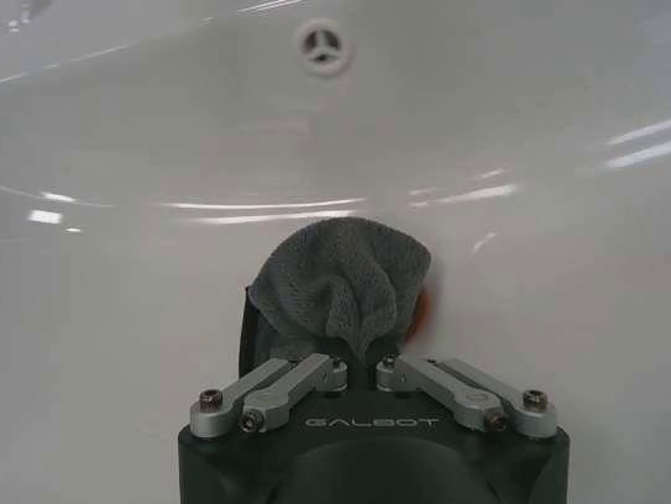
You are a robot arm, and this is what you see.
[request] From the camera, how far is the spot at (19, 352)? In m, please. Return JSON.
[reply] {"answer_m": 0.276}
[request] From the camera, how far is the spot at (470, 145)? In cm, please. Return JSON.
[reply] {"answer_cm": 25.8}
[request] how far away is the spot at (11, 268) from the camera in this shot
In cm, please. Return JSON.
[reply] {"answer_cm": 27.4}
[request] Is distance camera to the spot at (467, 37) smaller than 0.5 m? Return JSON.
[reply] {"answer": true}
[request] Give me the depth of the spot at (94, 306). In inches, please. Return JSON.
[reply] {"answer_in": 10.8}
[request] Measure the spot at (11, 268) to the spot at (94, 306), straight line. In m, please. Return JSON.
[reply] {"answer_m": 0.053}
